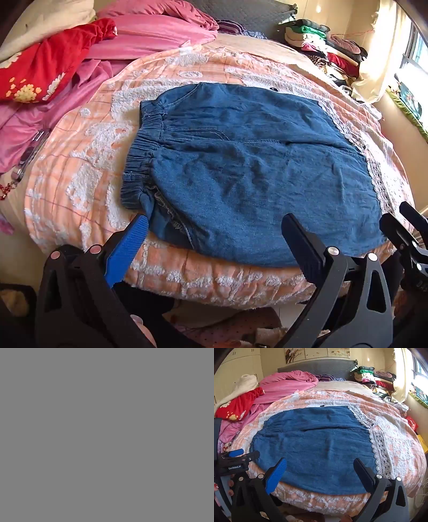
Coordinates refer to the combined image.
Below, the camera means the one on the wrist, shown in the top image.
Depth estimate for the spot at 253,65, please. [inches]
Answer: 18.8
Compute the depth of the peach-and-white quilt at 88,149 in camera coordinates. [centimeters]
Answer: 20.9
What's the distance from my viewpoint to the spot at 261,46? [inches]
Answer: 35.4
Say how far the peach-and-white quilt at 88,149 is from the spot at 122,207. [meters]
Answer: 0.126
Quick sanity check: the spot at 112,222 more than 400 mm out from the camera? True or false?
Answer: False
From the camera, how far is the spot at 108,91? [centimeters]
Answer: 31.3
